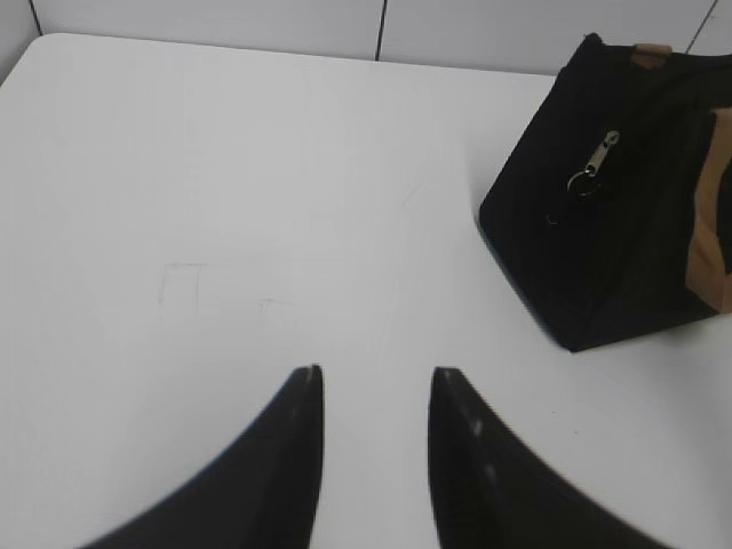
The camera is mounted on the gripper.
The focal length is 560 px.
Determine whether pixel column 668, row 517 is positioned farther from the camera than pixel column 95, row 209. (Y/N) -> N
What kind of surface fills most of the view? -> A plain white tabletop
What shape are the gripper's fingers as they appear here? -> They look like dark wedges that narrow as they reach up into the view.
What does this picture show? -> A mostly bare white table with a black fabric item with brown parts at the right, and two dark gripper fingers at the bottom.
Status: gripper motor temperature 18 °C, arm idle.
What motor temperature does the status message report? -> The gripper motor temperature is reported as 18 °C.
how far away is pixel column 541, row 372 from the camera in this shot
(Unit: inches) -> Approx. 14.9 inches
